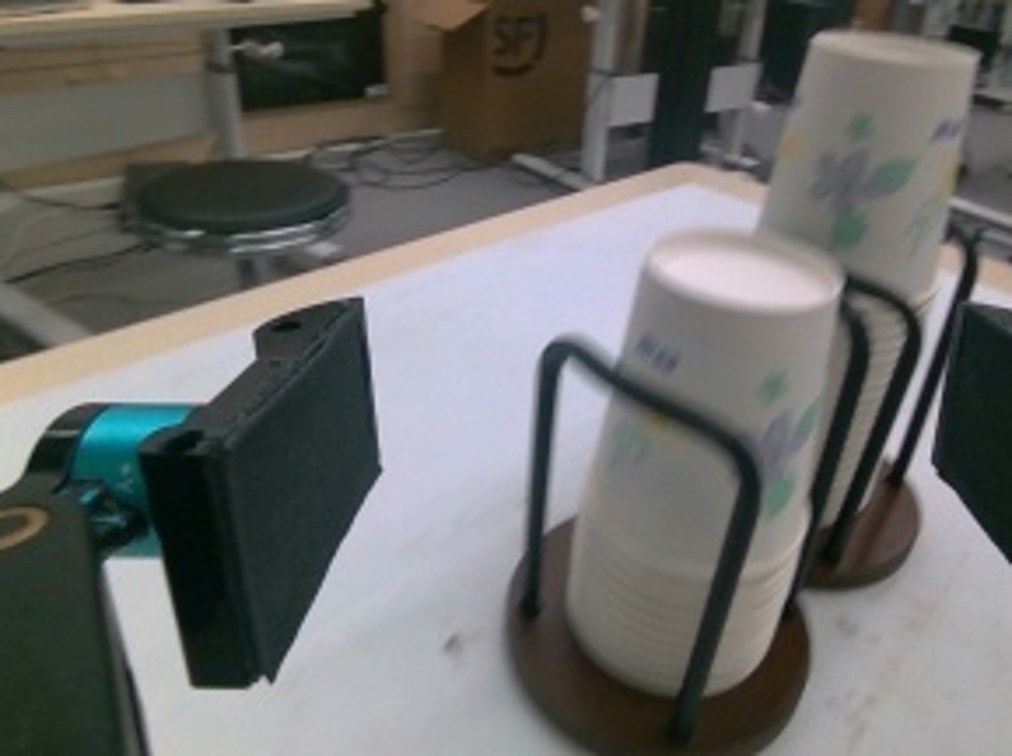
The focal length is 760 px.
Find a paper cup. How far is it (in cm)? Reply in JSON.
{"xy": [870, 152], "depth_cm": 24.3}
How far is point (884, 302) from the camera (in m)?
0.242
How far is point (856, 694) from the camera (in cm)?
25.9
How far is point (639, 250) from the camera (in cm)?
57.6
